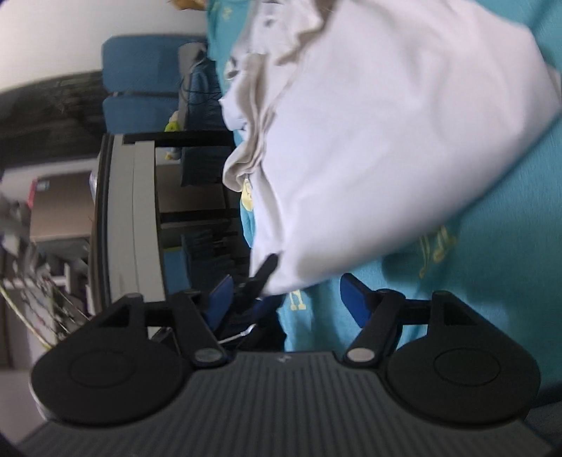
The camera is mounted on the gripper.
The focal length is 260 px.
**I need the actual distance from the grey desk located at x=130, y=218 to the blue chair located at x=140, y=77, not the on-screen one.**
97.1 centimeters.

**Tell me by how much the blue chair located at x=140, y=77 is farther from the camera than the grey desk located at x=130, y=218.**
44.9 centimeters.

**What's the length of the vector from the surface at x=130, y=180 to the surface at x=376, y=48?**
83.7 centimeters.

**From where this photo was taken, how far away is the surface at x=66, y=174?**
164.0 centimeters.

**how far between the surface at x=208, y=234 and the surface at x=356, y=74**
189.7 centimeters.

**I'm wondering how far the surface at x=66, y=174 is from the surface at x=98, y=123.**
64.4 centimeters.

